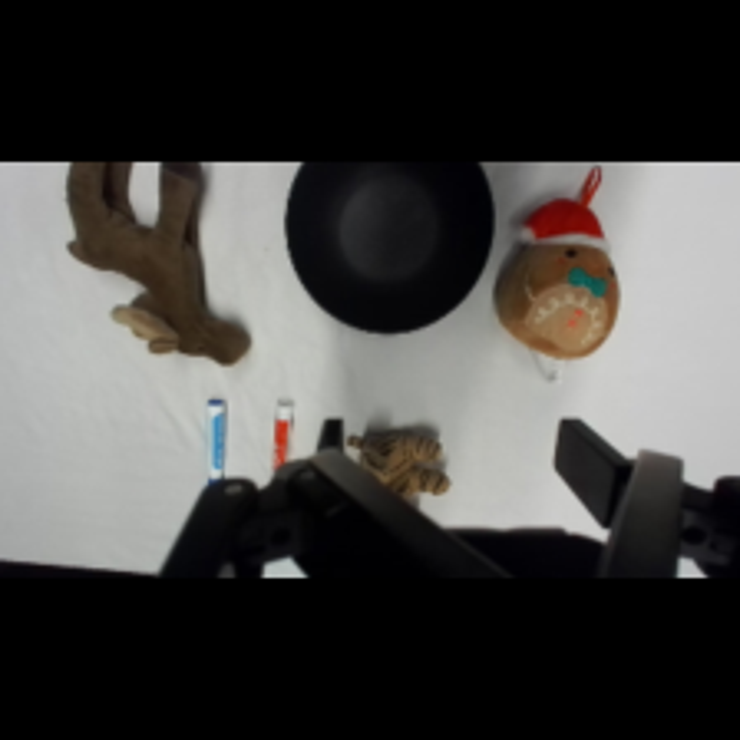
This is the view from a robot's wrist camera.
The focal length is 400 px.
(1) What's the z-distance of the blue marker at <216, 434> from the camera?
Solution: 45.3 centimeters
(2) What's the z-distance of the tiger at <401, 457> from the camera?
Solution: 43.7 centimeters
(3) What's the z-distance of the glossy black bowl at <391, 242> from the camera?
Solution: 39.0 centimeters
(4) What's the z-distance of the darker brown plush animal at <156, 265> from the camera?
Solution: 35.7 centimeters
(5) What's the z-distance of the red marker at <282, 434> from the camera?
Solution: 45.1 centimeters
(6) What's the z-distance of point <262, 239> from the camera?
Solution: 39.5 centimeters
